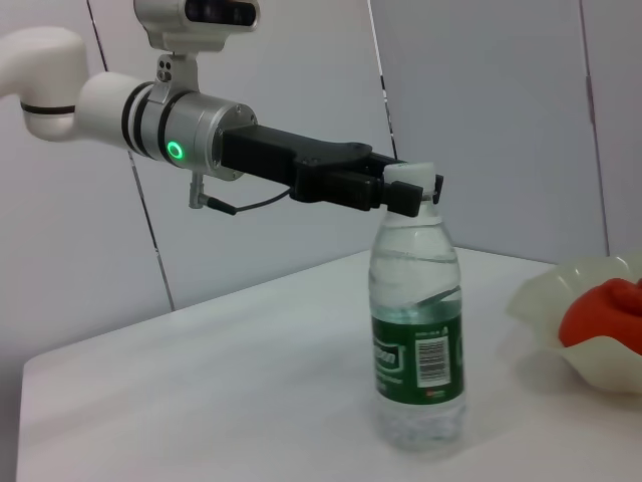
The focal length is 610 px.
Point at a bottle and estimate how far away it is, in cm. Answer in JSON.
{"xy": [415, 276], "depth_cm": 38.3}
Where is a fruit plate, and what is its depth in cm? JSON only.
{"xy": [612, 367], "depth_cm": 38.7}
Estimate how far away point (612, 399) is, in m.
0.424
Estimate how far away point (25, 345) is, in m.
0.812
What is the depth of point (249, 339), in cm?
68.8
